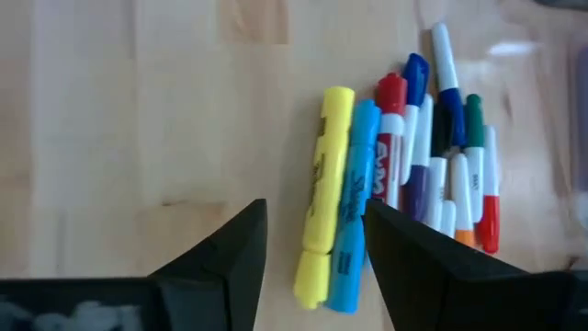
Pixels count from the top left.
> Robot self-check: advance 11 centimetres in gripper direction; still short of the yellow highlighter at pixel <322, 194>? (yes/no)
No.
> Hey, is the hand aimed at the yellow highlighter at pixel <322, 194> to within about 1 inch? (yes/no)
Yes.
